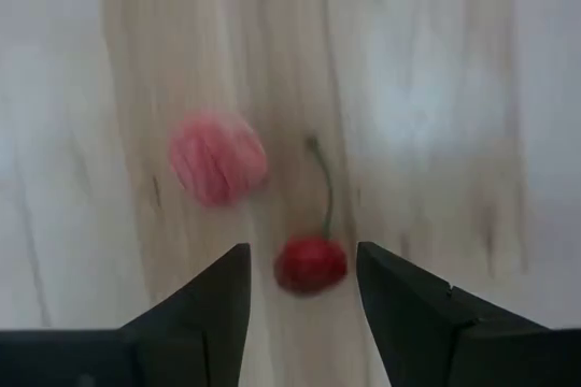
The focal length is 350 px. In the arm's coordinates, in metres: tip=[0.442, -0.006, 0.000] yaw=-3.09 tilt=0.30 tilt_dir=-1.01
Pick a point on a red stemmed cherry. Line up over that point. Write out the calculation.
Red stemmed cherry: pixel (310, 263)
Going straight down, the gripper lands at: (304, 252)
Gap right in the image ≈ 0.002 m
Gap up in the image ≈ -0.003 m
Image right, in the arm's axes = (cos(yaw), sin(yaw)) = (cos(-3.09), sin(-3.09)) = (-0.999, -0.052)
Image up, in the arm's axes = (-sin(yaw), cos(yaw)) = (0.052, -0.999)
Move = gap right × image right + gap up × image up = 0.002 × (-0.999, -0.052) + (-0.003) × (0.052, -0.999) = (-0.002, 0.003) m
New position = tip + move = (0.442, -0.006) + (-0.002, 0.003) = (0.440, -0.003) m
Length of the move = √((-0.002)² + 0.003²) = 0.004 m
Lined up to begin with (within 0.02 m)? 0.004 < 0.02, so yes
